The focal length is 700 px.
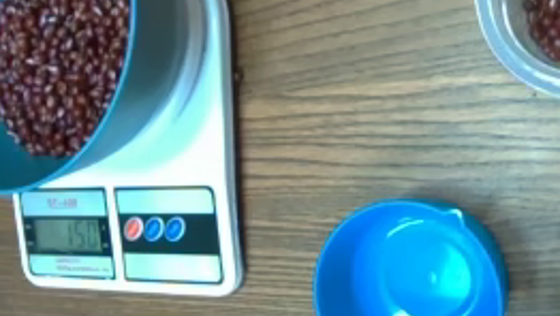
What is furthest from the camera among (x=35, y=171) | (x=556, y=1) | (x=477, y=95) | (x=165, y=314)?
(x=165, y=314)

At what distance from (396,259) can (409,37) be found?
11.3 centimetres

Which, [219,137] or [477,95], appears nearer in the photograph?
[477,95]

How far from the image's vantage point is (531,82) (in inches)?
10.10

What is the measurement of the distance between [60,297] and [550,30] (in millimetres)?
340

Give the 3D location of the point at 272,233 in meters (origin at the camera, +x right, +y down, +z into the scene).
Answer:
(-0.003, 0.042, 0.391)

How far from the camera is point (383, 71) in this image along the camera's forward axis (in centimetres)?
35.8

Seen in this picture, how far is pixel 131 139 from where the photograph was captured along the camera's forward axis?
360 mm

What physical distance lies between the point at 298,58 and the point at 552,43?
140 mm

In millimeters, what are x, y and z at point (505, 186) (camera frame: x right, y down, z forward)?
(111, 14, 331)

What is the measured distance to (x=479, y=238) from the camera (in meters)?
0.300

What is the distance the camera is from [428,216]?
0.319 m

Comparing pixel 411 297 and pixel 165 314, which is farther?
pixel 165 314

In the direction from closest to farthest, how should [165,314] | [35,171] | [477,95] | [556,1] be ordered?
[556,1] < [477,95] < [35,171] < [165,314]

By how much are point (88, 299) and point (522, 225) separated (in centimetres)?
27.2

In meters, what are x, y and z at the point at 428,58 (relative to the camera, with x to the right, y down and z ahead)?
(0.077, -0.051, 0.347)

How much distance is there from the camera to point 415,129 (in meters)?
0.352

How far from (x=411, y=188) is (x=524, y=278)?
71 millimetres

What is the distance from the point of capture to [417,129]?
1.151 feet

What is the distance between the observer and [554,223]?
0.322 metres

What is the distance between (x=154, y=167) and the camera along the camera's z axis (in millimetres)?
398

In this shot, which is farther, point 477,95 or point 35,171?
point 35,171

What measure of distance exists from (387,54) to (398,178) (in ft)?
0.213
